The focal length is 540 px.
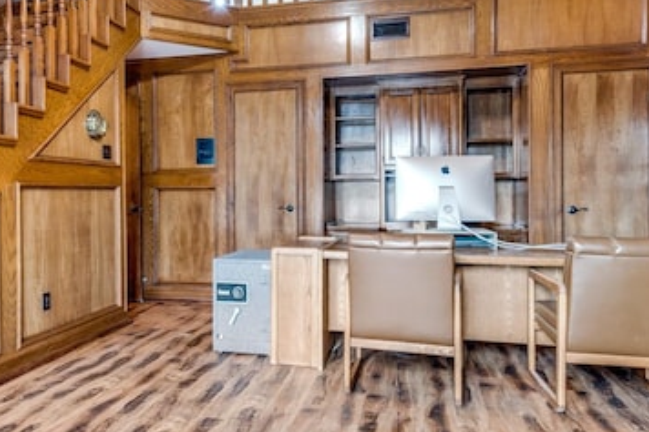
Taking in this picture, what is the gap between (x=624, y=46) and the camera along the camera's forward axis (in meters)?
4.50

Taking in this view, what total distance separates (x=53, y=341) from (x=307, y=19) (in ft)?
11.3

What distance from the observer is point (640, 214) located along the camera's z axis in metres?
4.59

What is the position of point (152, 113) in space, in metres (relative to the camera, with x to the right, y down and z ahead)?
(-1.76, -1.04, 5.32)

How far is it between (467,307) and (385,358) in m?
0.62

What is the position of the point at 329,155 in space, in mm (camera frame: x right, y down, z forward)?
(25, -602, 5353)

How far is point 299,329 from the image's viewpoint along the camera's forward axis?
3435 mm

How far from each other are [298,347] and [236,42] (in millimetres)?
3029

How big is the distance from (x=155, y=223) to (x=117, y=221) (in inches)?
46.4

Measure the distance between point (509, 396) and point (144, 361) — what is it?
2.17 meters

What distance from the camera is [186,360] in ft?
11.5

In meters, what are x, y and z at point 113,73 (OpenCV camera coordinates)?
(-1.65, -1.11, 4.04)

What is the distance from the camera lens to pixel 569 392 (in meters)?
3.07

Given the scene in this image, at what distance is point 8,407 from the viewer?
266 cm

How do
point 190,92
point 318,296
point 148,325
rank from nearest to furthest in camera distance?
1. point 318,296
2. point 148,325
3. point 190,92

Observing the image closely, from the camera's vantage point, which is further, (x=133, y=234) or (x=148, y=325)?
(x=133, y=234)

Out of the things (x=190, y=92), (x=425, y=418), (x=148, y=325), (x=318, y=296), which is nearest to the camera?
(x=425, y=418)

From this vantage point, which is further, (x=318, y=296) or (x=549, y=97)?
(x=549, y=97)

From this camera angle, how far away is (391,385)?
3.12 metres

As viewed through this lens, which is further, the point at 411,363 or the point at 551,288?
the point at 411,363

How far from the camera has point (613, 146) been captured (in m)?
4.61

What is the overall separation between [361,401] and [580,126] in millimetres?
3128

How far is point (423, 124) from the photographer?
5.27 meters
